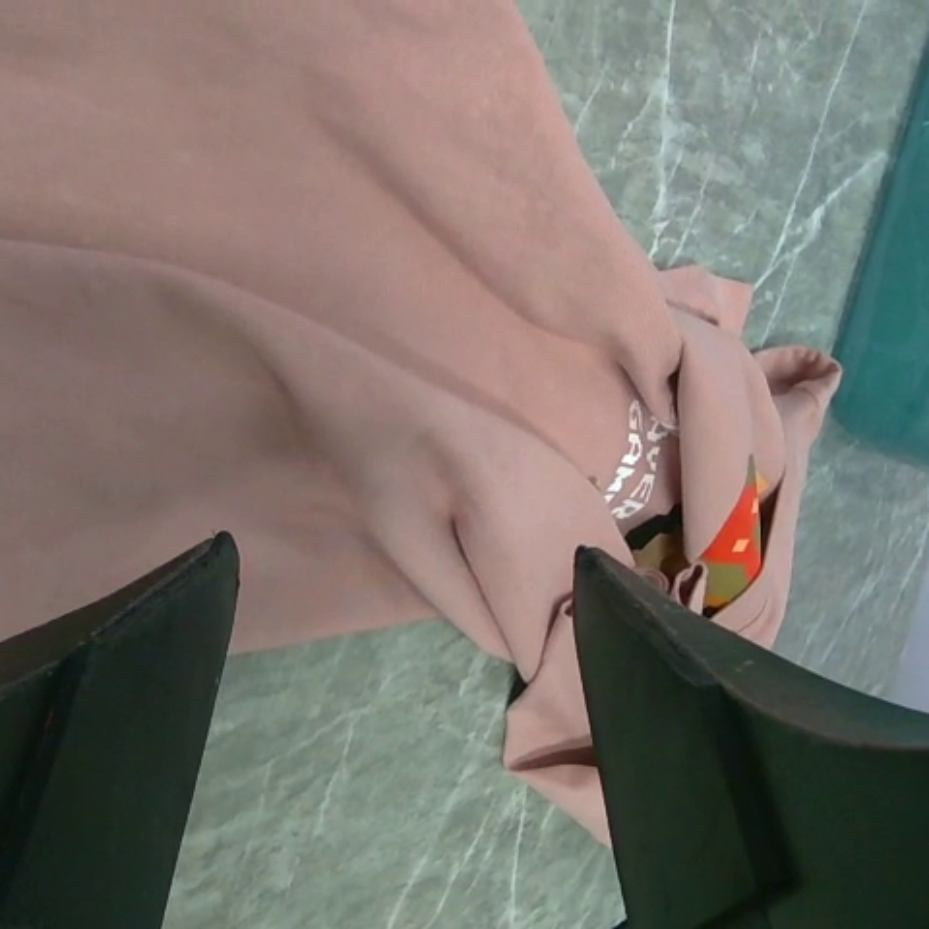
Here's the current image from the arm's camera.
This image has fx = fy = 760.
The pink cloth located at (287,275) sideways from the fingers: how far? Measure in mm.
left by 38 millimetres
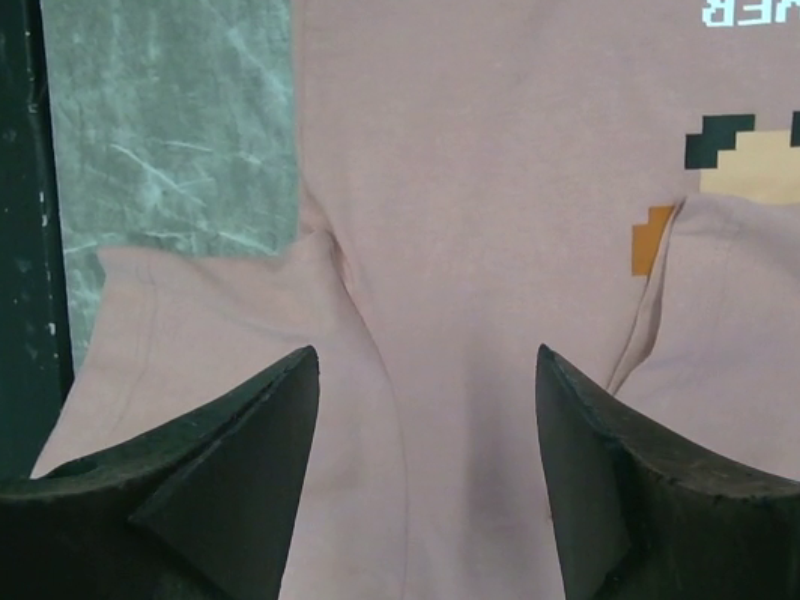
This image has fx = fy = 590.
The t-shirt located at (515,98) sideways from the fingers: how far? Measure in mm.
right by 33 millimetres
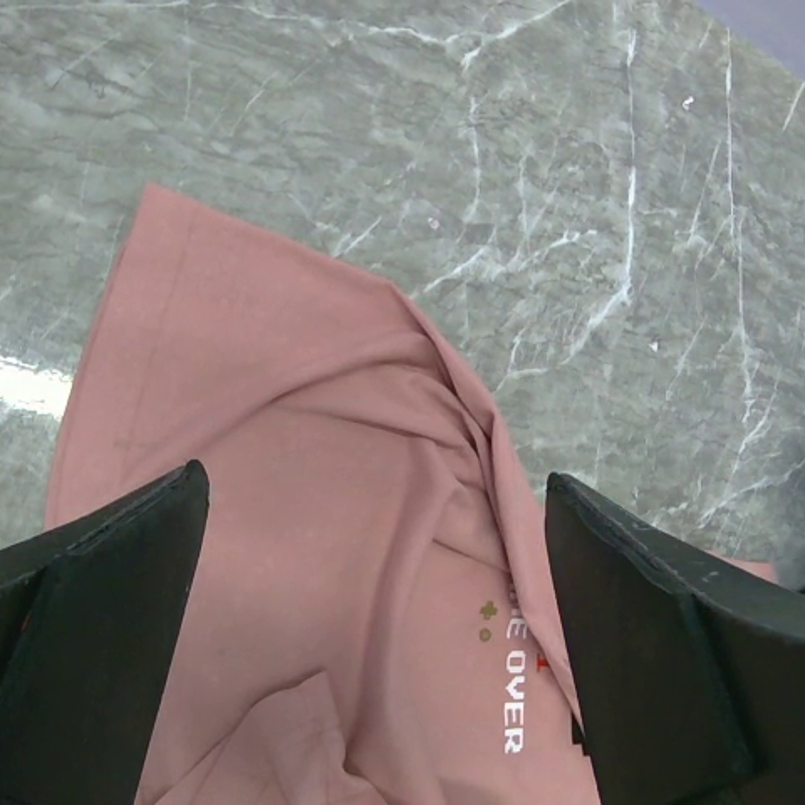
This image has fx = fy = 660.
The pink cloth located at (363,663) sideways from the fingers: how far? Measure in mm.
left by 14 millimetres
